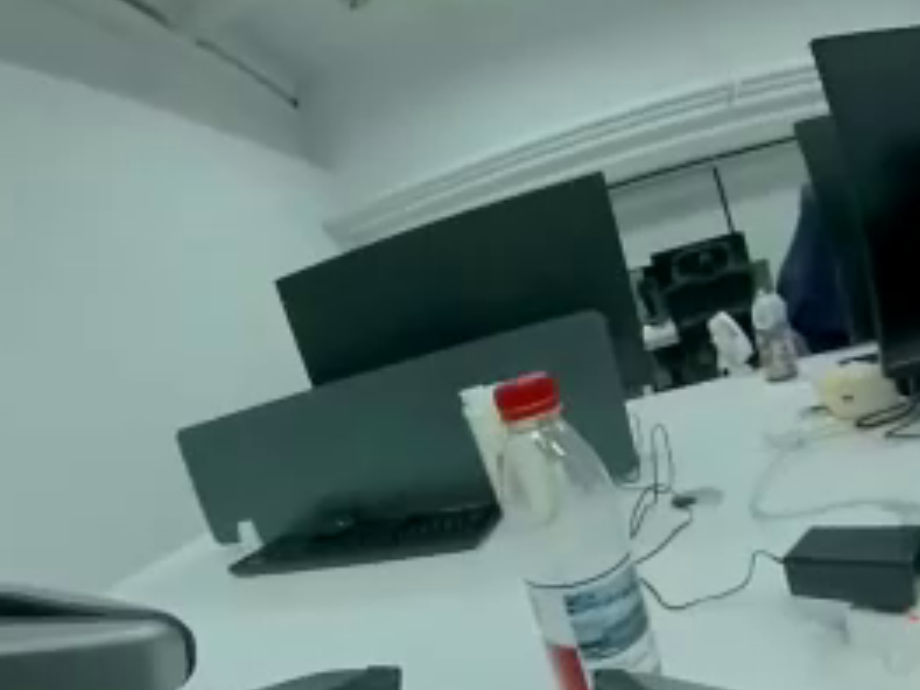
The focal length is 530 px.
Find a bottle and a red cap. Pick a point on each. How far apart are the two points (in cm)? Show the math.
Bottle: pixel (561, 495), depth ≈ 25.9 cm
Red cap: pixel (522, 397), depth ≈ 26.1 cm
Offset across the image ≈ 5.2 cm
Depth offset = 26.1 − 25.9 = 0.2 cm
Straight-line distance = √(offset across the image² + depth offset²) = √(5.2² + 0.2²) = 5.2 cm
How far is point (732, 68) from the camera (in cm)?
269.5
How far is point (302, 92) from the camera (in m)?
3.253
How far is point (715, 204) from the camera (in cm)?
317.8
